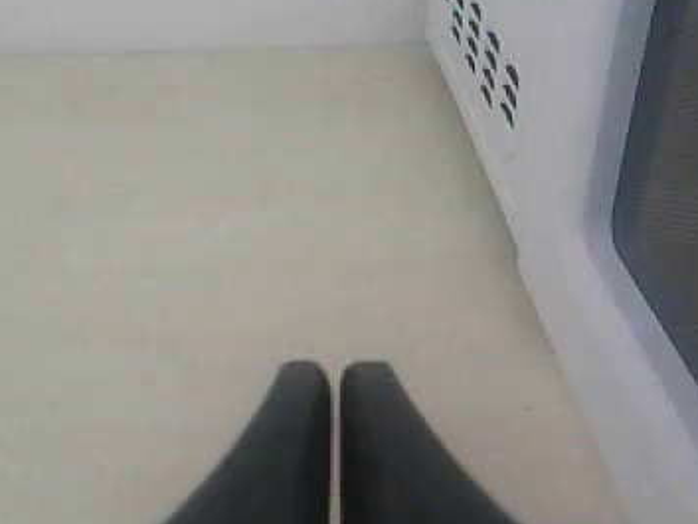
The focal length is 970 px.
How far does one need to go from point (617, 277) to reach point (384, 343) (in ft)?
0.362

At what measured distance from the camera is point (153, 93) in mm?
613

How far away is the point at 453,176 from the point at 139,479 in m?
0.257

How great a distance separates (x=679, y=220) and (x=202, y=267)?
0.771 ft

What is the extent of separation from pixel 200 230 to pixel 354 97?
0.173 meters

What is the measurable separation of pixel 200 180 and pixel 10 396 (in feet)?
0.580

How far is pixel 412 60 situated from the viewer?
66.3 centimetres

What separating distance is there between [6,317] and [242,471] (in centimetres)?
36.8

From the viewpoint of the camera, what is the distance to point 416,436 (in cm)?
9.5

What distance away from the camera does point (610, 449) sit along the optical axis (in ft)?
1.181

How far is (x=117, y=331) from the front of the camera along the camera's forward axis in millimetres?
422

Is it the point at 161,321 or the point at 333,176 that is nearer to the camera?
the point at 161,321

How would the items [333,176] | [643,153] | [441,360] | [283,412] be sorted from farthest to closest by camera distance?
[333,176]
[441,360]
[643,153]
[283,412]

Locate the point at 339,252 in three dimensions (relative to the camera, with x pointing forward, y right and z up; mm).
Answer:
(473, -5, 5)

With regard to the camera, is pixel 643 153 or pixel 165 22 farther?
pixel 165 22

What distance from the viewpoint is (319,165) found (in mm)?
542

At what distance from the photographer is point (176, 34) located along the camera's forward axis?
0.646 m

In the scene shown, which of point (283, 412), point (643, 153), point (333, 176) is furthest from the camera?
point (333, 176)

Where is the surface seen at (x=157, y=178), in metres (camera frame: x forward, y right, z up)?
(0.527, -0.104, 0.045)

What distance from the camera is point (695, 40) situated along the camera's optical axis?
28.0 centimetres

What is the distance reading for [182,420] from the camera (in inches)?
14.92

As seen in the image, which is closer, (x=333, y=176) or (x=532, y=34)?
(x=532, y=34)

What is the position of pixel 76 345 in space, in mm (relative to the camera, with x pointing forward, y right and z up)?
(414, -115, -35)
